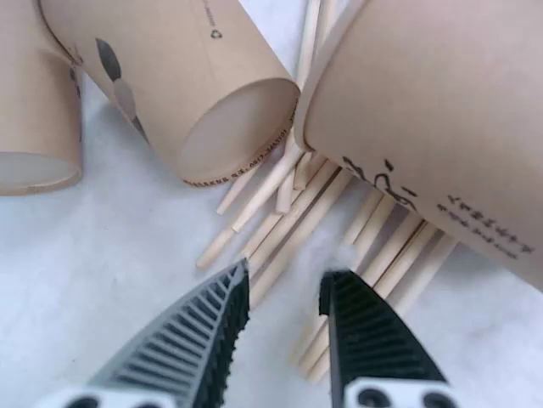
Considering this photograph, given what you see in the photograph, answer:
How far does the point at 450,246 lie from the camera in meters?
0.134

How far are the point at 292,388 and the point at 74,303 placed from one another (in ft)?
0.329

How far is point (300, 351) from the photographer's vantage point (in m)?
0.136

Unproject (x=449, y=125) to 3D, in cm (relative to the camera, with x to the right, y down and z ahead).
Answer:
(3.8, -1.7, 8.3)

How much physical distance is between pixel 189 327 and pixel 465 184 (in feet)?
0.244

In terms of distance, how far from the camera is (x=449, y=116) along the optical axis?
8.2 cm

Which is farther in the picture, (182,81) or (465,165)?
(182,81)

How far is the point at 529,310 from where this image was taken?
0.125 meters

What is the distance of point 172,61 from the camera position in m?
0.115

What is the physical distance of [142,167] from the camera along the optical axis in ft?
0.586

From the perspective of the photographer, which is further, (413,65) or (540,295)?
(540,295)

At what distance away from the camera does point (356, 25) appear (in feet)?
0.279

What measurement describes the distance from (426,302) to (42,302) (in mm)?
160

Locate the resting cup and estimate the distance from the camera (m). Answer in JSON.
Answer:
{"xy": [441, 110], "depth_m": 0.083}

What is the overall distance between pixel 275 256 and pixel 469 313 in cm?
7.0

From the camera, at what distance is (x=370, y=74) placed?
0.088 metres

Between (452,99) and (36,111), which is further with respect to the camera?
(36,111)

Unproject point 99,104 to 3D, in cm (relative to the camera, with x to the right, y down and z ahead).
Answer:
(-8.8, -5.1, 19.6)
